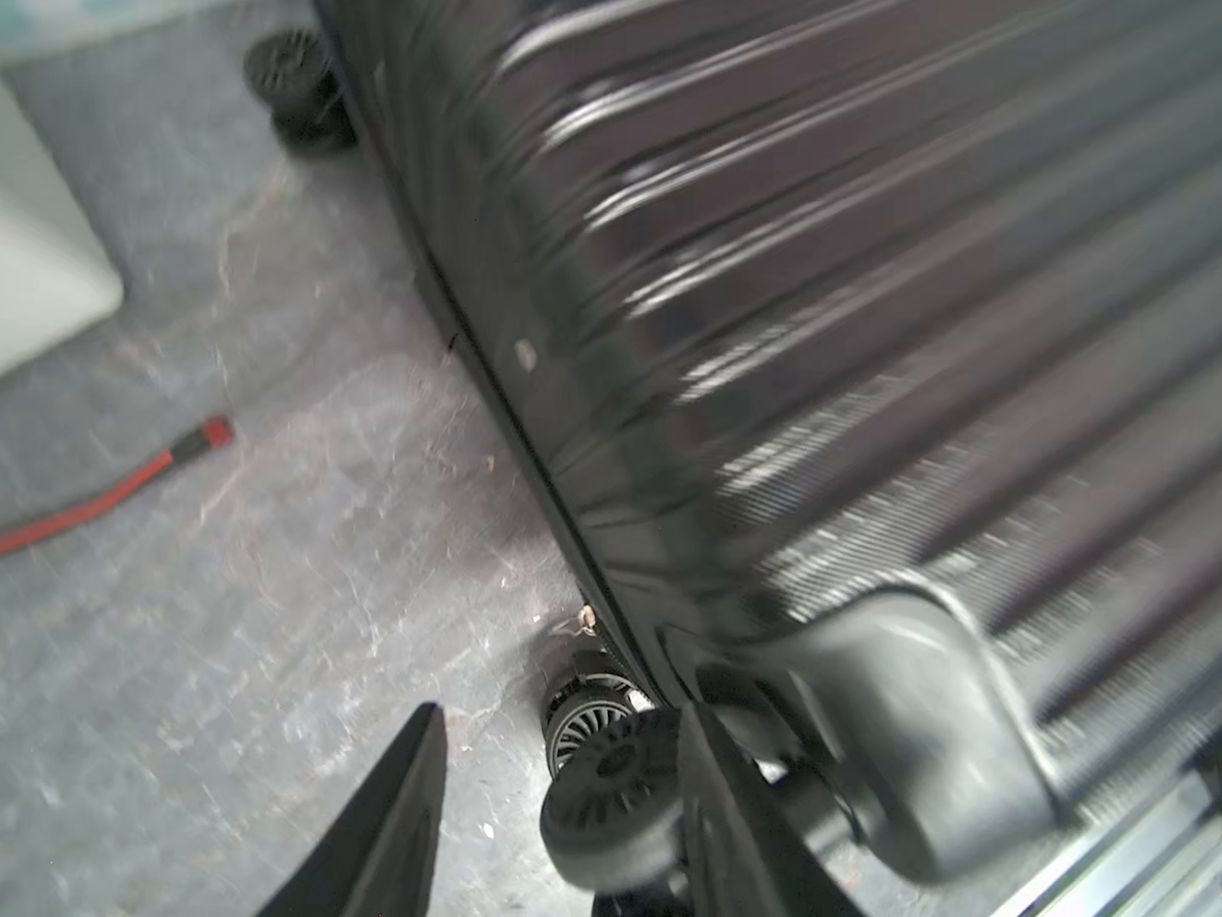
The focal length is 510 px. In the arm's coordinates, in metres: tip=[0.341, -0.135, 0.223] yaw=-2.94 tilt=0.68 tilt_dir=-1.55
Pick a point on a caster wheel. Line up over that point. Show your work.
Caster wheel: pixel (611, 804)
Going straight down, the gripper lands at: (503, 616)
Offset right in the picture: about 0.018 m
Offset up in the picture: about -0.023 m
Picture right, in the arm's axes = (cos(yaw), sin(yaw)) = (cos(-2.94), sin(-2.94)) = (-0.980, -0.200)
Picture up, in the arm's axes = (-sin(yaw), cos(yaw)) = (0.200, -0.980)
Move = offset right * picture right + offset up * picture up = 0.018 * (-0.980, -0.200) + (-0.023) * (0.200, -0.980) = (-0.022, 0.019) m
Goal = tip + move = (0.341, -0.135) + (-0.022, 0.019) = (0.319, -0.116) m
Length of the move = sqrt((-0.022)^2 + 0.019^2) = 0.029 m
Lined up before the move (within 0.02 m)? 0.029 >= 0.02, so no
